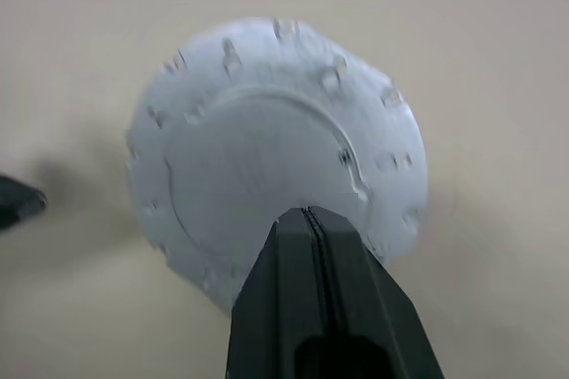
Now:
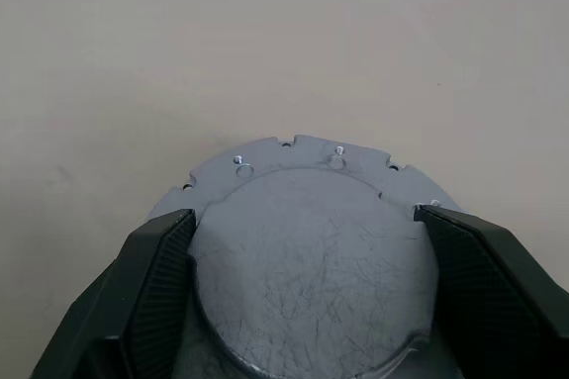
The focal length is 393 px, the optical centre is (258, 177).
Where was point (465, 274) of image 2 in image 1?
on the gripper
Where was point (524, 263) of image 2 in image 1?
on the gripper
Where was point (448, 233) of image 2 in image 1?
on the gripper
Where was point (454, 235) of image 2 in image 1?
on the gripper
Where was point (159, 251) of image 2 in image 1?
on the gripper
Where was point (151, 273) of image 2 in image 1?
on the gripper
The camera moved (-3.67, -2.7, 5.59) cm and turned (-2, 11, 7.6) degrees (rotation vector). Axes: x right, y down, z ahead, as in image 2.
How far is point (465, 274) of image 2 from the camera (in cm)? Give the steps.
In image 1: it moves with the camera, so can't triangulate
Estimated depth ≈ 7.5 cm
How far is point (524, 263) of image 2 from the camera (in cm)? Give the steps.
In image 1: it moves with the camera, so can't triangulate
Estimated depth ≈ 6.6 cm
